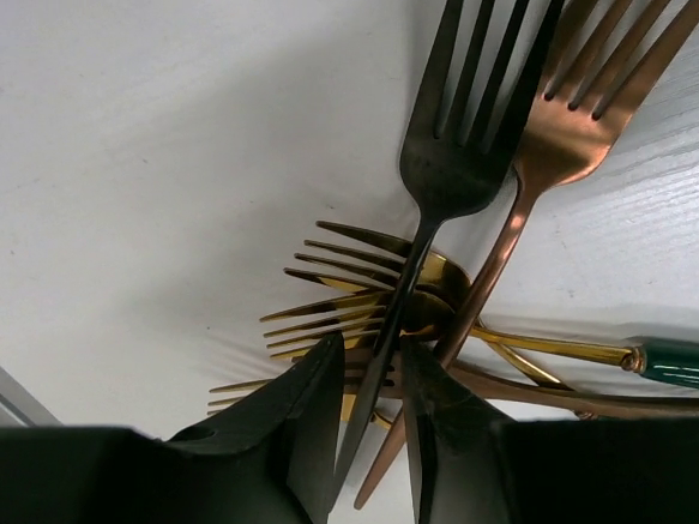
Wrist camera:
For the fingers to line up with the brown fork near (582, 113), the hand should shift 50 millimeters to the right.
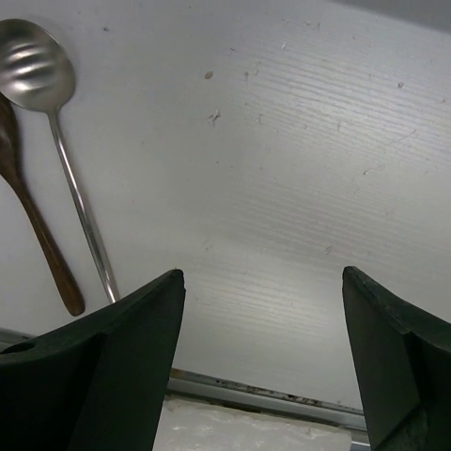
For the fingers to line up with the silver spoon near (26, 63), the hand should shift 141 millimeters to the left.
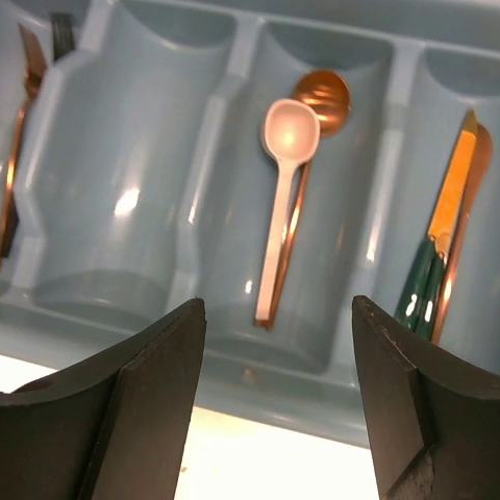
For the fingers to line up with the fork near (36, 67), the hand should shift 217 millimeters to the left.
